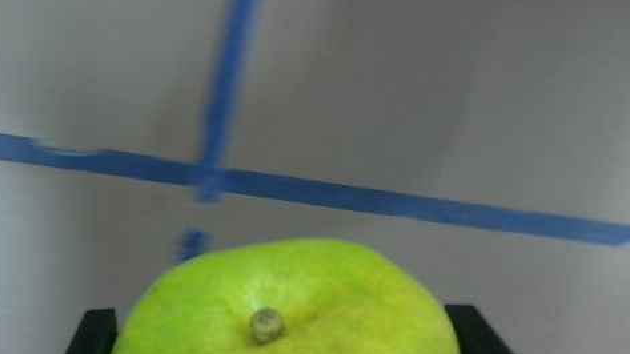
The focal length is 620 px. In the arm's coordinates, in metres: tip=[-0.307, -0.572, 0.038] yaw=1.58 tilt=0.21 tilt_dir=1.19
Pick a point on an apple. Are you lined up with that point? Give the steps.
Apple: pixel (285, 349)
Spot straight below the gripper: (236, 246)
Offset right in the picture ≈ -0.007 m (as if seen from straight overhead; perspective puts the point's pixel right of the landing spot)
Offset up in the picture ≈ 0.016 m (as if seen from straight overhead; perspective puts the point's pixel below the landing spot)
Picture right, in the arm's axes = (cos(yaw), sin(yaw)) = (cos(1.58), sin(1.58)) = (-0.009, 1.000)
Picture up, in the arm's axes = (-sin(yaw), cos(yaw)) = (-1.000, -0.009)
Move = offset right * picture right + offset up * picture up = -0.007 * (-0.009, 1.000) + 0.016 * (-1.000, -0.009) = (-0.016, -0.007) m
Goal = tip + move = (-0.307, -0.572) + (-0.016, -0.007) = (-0.323, -0.579) m
Distance to move = sqrt((-0.016)^2 + (-0.007)^2) = 0.017 m
Lined up (within 0.02 m)? 0.017 < 0.02, so yes
